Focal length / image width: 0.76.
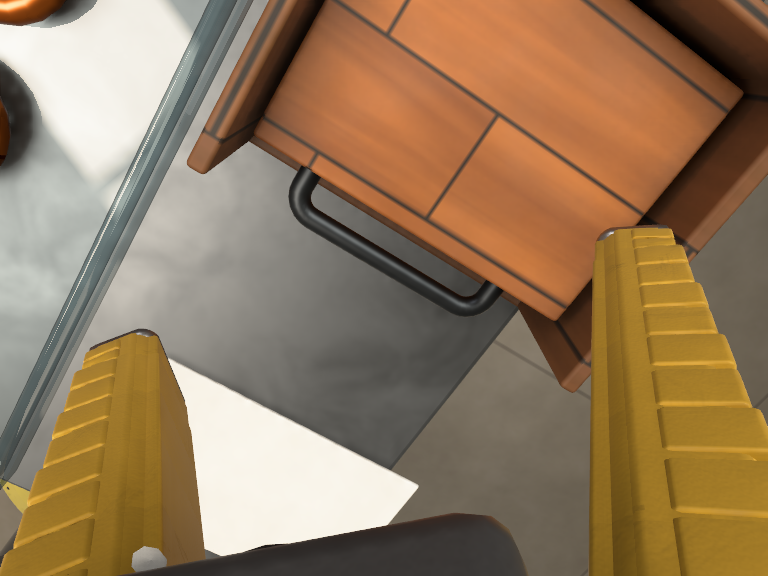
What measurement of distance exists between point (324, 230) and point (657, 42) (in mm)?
151

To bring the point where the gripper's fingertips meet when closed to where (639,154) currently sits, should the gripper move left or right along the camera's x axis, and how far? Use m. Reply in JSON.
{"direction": "right", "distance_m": 0.104}

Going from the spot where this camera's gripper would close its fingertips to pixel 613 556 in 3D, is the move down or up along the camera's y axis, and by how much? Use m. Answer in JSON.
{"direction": "down", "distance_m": 0.021}

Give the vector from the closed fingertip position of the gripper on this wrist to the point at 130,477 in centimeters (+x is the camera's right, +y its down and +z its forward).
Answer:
(-4.2, 2.2, -6.8)

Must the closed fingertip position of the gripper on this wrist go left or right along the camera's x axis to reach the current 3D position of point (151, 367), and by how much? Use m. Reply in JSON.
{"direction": "left", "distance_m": 0.056}

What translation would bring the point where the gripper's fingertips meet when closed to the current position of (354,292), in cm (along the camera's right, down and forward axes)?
(-1.5, -0.7, 15.8)

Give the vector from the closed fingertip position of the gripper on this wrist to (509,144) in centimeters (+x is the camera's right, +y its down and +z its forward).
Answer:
(5.1, -6.7, 6.6)

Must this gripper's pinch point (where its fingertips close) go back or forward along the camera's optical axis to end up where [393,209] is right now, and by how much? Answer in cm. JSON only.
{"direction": "forward", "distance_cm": 7.6}

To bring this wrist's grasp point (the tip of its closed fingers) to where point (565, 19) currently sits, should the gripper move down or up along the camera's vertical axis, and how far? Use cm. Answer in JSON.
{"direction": "up", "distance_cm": 11.0}

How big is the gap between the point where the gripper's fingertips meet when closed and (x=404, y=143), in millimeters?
95

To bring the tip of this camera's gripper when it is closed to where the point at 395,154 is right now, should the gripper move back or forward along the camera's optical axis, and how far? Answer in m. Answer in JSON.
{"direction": "forward", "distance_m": 0.067}

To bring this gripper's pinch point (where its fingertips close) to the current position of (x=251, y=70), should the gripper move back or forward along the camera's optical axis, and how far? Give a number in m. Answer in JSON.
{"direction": "forward", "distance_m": 0.028}

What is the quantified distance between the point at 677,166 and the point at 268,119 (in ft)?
0.54

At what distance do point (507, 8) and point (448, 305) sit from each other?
0.417 ft

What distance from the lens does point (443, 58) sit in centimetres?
22.3

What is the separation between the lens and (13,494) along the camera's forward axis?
1.02 meters

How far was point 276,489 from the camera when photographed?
37.5cm

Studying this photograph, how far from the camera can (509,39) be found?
221mm

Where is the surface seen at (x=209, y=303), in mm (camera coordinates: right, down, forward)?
(-97, 9, 329)

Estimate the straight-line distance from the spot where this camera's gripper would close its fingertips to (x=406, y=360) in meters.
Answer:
0.18
